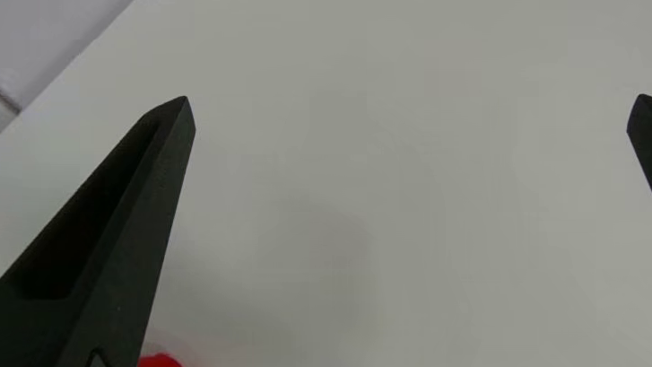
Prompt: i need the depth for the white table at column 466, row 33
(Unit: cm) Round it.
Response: 37 cm

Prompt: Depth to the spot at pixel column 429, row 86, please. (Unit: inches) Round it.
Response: 14 in

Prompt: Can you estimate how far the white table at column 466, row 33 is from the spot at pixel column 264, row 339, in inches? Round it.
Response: 9 in

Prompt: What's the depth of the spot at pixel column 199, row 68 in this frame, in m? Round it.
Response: 0.40 m

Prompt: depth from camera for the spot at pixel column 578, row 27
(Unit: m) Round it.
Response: 0.35 m

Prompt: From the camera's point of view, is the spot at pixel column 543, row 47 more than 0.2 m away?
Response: yes

